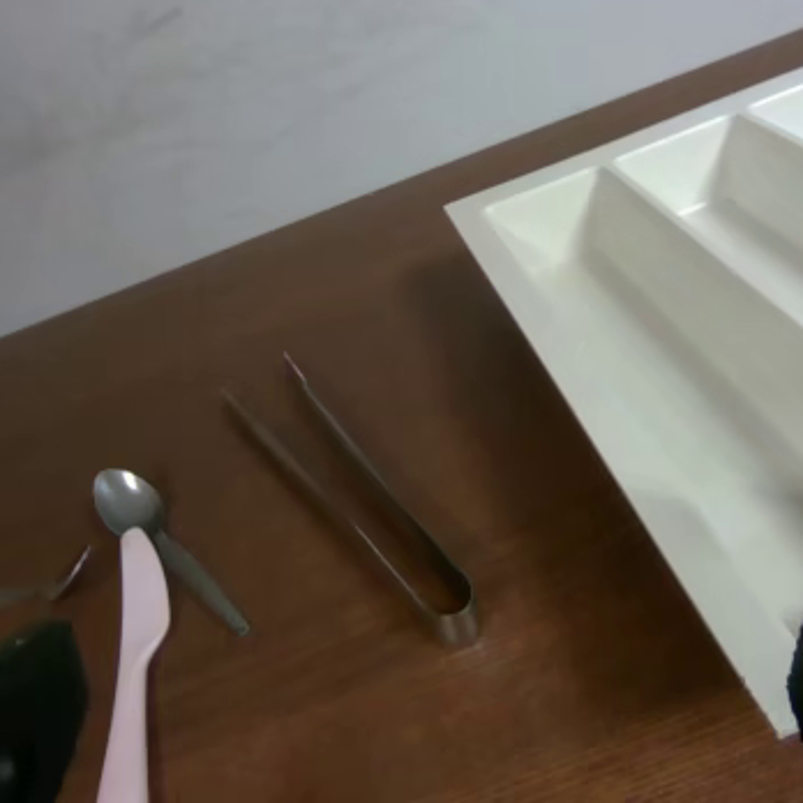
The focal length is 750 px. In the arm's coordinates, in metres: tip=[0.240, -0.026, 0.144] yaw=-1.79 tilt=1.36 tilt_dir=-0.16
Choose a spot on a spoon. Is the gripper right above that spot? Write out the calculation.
Spoon: at (130, 504)
Going straight down, the gripper lands: below the image
Gap right in the image: about -0.199 m
Gap up in the image: about 0.199 m
Image right, in the arm's axes = (cos(yaw), sin(yaw)) = (cos(-1.79), sin(-1.79)) = (-0.217, -0.976)
Image up, in the arm's axes = (-sin(yaw), cos(yaw)) = (0.976, -0.217)
Move = gap right * image right + gap up * image up = -0.199 * (-0.217, -0.976) + 0.199 * (0.976, -0.217) = (0.237, 0.151) m
Target = tip + move = (0.240, -0.026) + (0.237, 0.151) = (0.477, 0.125) m
Distance to move = sqrt(0.237^2 + 0.151^2) = 0.281 m
Lined up (within 0.02 m)? 0.281 >= 0.02, so no
